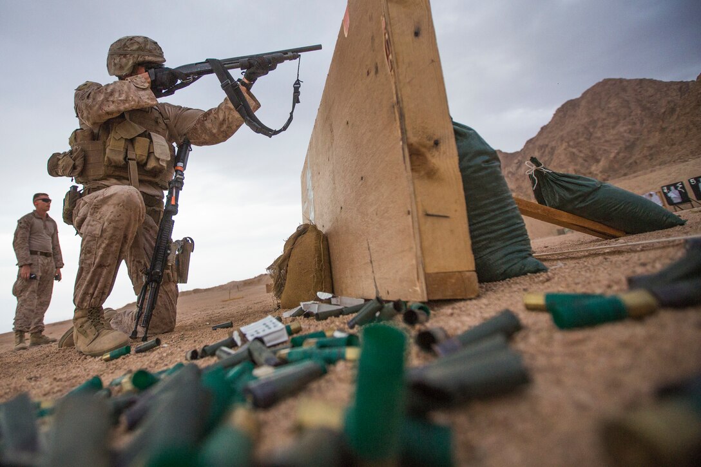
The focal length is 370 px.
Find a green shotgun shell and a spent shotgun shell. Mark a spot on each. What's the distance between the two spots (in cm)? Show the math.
Green shotgun shell: at (377, 395), depth ≈ 16.3 cm
Spent shotgun shell: at (480, 332), depth ≈ 22.9 cm
Gap in the image plane ≈ 6.8 cm
Depth gap = 22.9 − 16.3 = 6.6 cm
Distance = √(gap in the image plane² + depth gap²) = √(6.8² + 6.6²) = 9.5 cm
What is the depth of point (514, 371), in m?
0.177
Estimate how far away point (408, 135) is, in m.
0.337
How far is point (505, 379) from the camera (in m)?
0.177
